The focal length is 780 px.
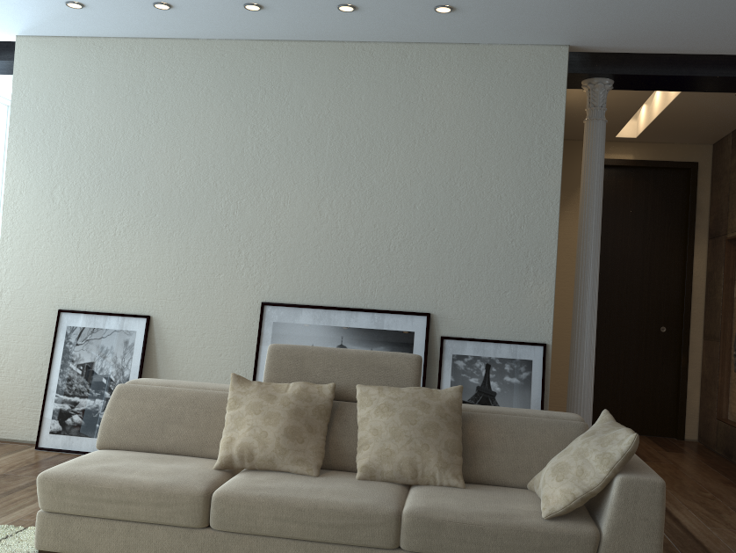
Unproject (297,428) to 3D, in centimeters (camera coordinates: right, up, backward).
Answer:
(-33, -70, -358)

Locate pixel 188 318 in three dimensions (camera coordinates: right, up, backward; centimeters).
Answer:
(-128, -30, -553)

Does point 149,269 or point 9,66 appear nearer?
point 149,269

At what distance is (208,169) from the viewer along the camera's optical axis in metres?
5.56

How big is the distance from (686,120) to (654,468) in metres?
3.10

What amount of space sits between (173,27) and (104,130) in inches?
36.1

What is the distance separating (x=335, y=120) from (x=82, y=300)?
2.25 meters

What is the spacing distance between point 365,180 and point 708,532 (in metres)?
3.04

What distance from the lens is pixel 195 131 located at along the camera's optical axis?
18.3 feet

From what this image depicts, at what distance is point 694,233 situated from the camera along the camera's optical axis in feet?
25.9

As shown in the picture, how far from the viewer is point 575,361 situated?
5586 millimetres

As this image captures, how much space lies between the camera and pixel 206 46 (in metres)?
5.59

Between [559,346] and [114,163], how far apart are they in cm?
476

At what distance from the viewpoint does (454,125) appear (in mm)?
5338

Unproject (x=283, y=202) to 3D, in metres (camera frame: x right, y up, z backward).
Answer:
(-0.60, 0.52, -5.47)

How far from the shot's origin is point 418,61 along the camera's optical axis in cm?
539

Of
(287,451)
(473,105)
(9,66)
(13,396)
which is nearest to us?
(287,451)

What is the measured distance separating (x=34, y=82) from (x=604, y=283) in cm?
565

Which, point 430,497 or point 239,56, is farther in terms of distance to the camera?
point 239,56

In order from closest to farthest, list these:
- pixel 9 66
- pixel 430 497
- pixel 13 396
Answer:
pixel 430 497 < pixel 13 396 < pixel 9 66

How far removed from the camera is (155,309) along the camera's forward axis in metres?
5.57

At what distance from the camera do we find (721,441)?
7113mm
